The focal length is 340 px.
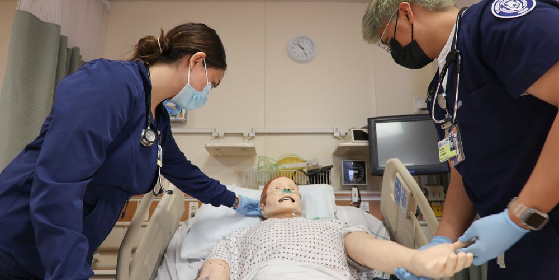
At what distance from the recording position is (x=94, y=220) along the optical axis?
44.4 inches

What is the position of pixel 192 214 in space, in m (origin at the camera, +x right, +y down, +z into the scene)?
(-0.71, 0.61, 2.83)

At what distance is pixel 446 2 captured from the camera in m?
1.18

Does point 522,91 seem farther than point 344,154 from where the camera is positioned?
No

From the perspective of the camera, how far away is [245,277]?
1.49m

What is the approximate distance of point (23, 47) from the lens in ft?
7.80

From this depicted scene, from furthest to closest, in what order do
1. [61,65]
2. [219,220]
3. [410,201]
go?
[61,65]
[219,220]
[410,201]

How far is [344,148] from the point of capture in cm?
304

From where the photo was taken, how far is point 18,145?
2275mm

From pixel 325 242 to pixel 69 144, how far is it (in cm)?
111

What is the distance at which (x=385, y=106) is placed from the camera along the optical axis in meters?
3.37

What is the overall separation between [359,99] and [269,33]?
114cm

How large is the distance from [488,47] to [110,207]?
1262mm

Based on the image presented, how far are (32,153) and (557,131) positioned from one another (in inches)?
55.2

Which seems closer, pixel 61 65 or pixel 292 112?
pixel 61 65

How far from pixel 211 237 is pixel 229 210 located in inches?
10.7

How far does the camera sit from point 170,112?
3.19m

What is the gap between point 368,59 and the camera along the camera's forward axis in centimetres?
347

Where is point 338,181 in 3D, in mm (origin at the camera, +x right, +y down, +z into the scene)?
(550, 383, 3209)

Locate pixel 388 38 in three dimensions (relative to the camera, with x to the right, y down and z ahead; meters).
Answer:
(0.43, -0.40, 1.37)

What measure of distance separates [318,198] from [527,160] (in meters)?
1.56

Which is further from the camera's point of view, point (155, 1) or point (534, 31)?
point (155, 1)

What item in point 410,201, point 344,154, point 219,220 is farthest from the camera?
point 344,154
